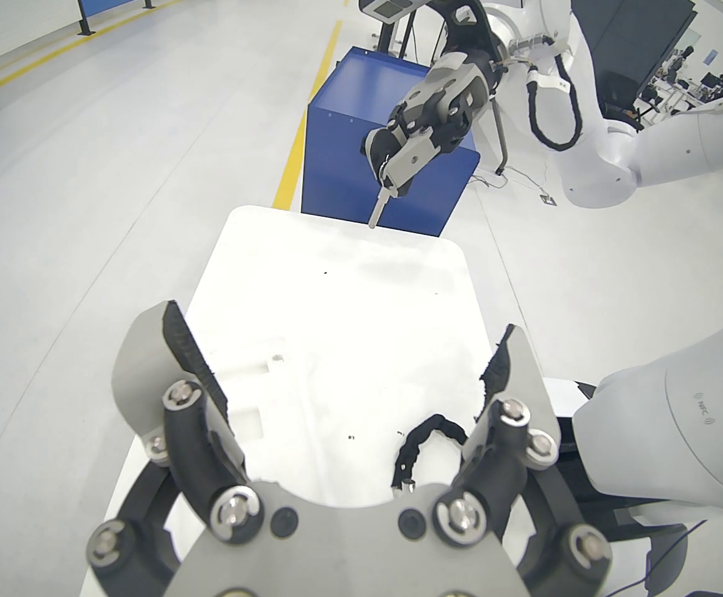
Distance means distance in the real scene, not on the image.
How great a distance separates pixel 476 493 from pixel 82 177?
88.97 inches

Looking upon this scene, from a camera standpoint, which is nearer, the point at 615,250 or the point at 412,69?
the point at 412,69

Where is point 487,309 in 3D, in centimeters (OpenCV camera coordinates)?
(67.7, 5.8, 162.8)

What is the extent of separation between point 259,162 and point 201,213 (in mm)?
597

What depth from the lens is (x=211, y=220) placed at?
153.8 cm

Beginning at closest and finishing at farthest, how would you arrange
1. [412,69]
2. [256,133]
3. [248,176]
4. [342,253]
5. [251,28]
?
[342,253]
[412,69]
[248,176]
[256,133]
[251,28]

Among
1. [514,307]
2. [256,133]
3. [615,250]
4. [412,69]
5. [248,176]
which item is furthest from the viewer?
[615,250]

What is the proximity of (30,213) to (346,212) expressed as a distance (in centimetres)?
167.0

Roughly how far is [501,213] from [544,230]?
341mm

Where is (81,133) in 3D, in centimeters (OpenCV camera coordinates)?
(-177.8, -106.0, 176.1)

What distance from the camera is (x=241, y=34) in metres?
3.304

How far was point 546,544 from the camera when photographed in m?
0.066

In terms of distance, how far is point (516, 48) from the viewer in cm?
26.6

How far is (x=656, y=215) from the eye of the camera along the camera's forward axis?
288.2cm

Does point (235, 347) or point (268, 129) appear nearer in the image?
point (235, 347)

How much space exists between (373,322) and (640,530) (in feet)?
2.778

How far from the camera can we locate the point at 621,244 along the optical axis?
2.364 metres

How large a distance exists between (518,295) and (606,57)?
3609 millimetres

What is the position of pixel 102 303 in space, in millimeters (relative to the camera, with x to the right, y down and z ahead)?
(-1057, 18, 1147)

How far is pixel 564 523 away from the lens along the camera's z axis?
0.067 meters

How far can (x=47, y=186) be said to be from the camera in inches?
57.08

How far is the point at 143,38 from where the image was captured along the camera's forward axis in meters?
2.853

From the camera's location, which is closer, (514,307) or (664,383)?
(664,383)
